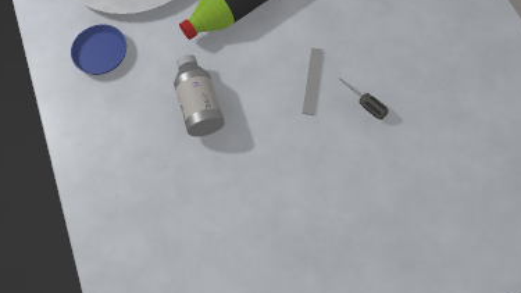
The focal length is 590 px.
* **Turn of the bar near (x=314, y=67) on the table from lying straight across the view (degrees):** 81 deg
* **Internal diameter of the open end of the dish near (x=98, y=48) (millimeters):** 86 millimeters
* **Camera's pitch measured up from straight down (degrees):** 21 deg
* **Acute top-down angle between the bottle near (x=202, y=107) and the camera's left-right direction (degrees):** 73 deg
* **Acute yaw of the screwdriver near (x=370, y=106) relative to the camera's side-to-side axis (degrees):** 45 deg
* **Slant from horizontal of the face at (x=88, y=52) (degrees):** 0 deg
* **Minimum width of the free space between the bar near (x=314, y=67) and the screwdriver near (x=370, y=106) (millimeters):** 30 millimeters
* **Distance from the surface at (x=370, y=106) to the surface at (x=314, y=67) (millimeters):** 108 millimeters
